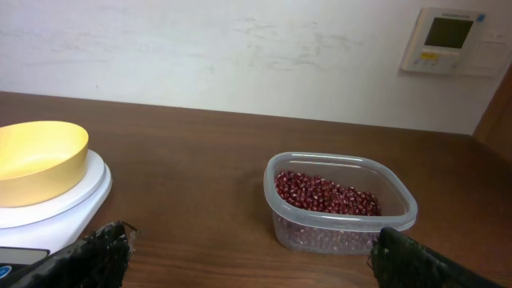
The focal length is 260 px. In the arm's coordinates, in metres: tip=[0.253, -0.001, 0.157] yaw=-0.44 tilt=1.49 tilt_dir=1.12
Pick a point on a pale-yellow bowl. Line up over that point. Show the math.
Pale-yellow bowl: pixel (43, 145)
Spot straight below the gripper: below the picture
Gap right in the picture ≈ -0.263 m
Gap up in the picture ≈ 0.219 m
Picture right, in the arm's axes = (cos(yaw), sin(yaw)) = (cos(-0.44), sin(-0.44)) = (0.905, -0.426)
Picture up, in the arm's axes = (-sin(yaw), cos(yaw)) = (0.426, 0.905)
Move = gap right × picture right + gap up × picture up = -0.263 × (0.905, -0.426) + 0.219 × (0.426, 0.905) = (-0.145, 0.310) m
Goal = tip + move = (0.253, -0.001) + (-0.145, 0.310) = (0.108, 0.309) m
Length of the move = √((-0.145)² + 0.310²) = 0.342 m
Lined up before the move (within 0.02 m)? 0.342 ≥ 0.02, so no
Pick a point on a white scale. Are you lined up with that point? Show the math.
White scale: pixel (43, 225)
Spot straight below the gripper: below the picture
Gap right in the picture ≈ -0.207 m
Gap up in the picture ≈ 0.123 m
Picture right, in the arm's axes = (cos(yaw), sin(yaw)) = (cos(-0.44), sin(-0.44)) = (0.905, -0.426)
Picture up, in the arm's axes = (-sin(yaw), cos(yaw)) = (0.426, 0.905)
Move = gap right × picture right + gap up × picture up = -0.207 × (0.905, -0.426) + 0.123 × (0.426, 0.905) = (-0.135, 0.199) m
Goal = tip + move = (0.253, -0.001) + (-0.135, 0.199) = (0.118, 0.198) m
Length of the move = √((-0.135)² + 0.199²) = 0.240 m
Lined up (within 0.02 m)? 0.240 ≥ 0.02, so no
